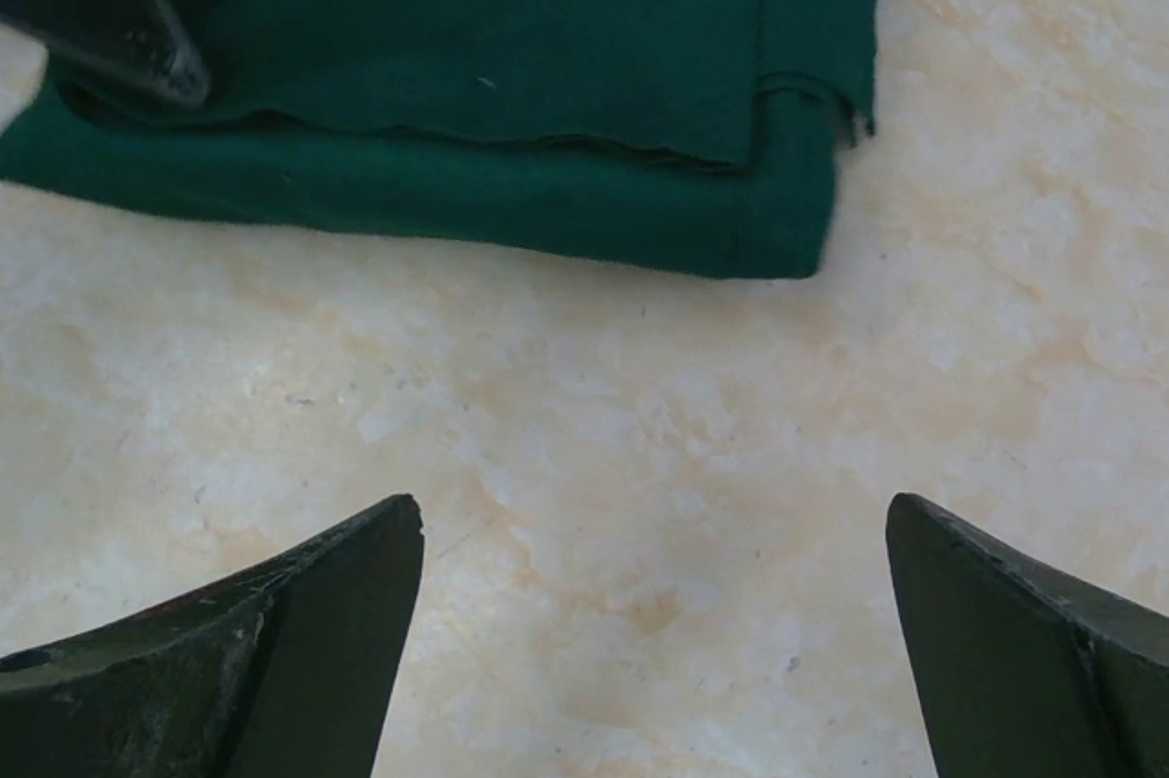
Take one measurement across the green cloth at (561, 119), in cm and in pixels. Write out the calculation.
Physical size ≈ 33.4 cm
Edge pixels: (17, 119), (869, 119)
Size in pixels = 869 − 17 = 852 px
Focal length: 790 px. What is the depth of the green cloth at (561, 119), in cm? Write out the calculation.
Depth = focal length × physical size ÷ size in pixels = 790 × 33.4 ÷ 852 = 31.0 cm
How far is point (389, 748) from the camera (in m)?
0.29
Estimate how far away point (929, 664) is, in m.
0.12
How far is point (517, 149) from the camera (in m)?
0.30
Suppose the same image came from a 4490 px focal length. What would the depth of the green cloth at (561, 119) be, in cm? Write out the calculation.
Depth = focal length × physical size ÷ size in pixels = 4490 × 33.4 ÷ 852 = 176.0 cm
